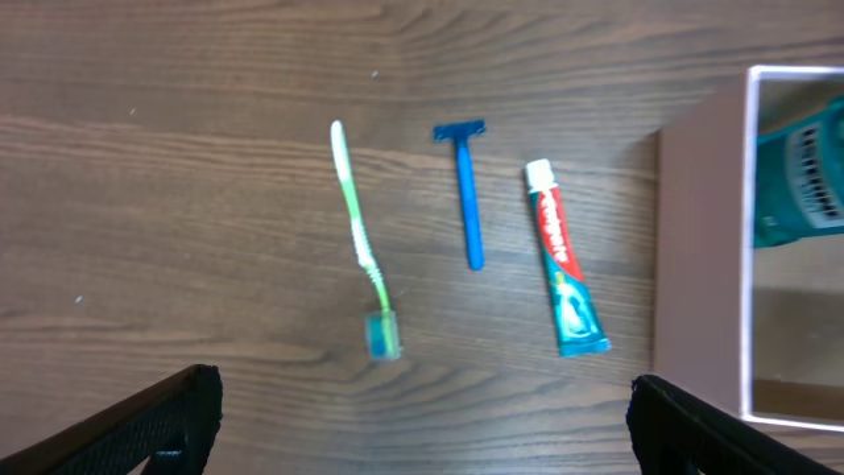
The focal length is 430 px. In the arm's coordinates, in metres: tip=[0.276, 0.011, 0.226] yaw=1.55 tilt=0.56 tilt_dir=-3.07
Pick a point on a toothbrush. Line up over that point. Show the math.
Toothbrush: at (383, 329)
Going straight down, the gripper lands at: (440, 313)
Offset right in the image ~ -0.043 m
Offset up in the image ~ -0.012 m
Image right, in the arm's axes = (cos(yaw), sin(yaw)) = (cos(1.55), sin(1.55)) = (0.021, 1.000)
Image up, in the arm's axes = (-sin(yaw), cos(yaw)) = (-1.000, 0.021)
Move = offset right * image right + offset up * image up = -0.043 * (0.021, 1.000) + (-0.012) * (-1.000, 0.021) = (0.011, -0.043) m
Target = tip + move = (0.276, 0.011) + (0.011, -0.043) = (0.287, -0.032) m
Length of the move = sqrt(0.011**2 + (-0.043)**2) = 0.044 m
Lined up to begin with (within 0.02 m)? 0.044 >= 0.02, so no
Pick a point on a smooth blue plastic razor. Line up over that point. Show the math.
Smooth blue plastic razor: at (455, 132)
Going straight down, the gripper lands at: (440, 313)
Offset right in the image ~ 0.011 m
Offset up in the image ~ 0.137 m
Image right, in the arm's axes = (cos(yaw), sin(yaw)) = (cos(1.55), sin(1.55)) = (0.021, 1.000)
Image up, in the arm's axes = (-sin(yaw), cos(yaw)) = (-1.000, 0.021)
Move = offset right * image right + offset up * image up = 0.011 * (0.021, 1.000) + 0.137 * (-1.000, 0.021) = (-0.137, 0.014) m
Target = tip + move = (0.276, 0.011) + (-0.137, 0.014) = (0.139, 0.025) m
Length of the move = sqrt((-0.137)**2 + 0.014**2) = 0.138 m
Lined up to begin with (within 0.02 m)? 0.138 >= 0.02, so no
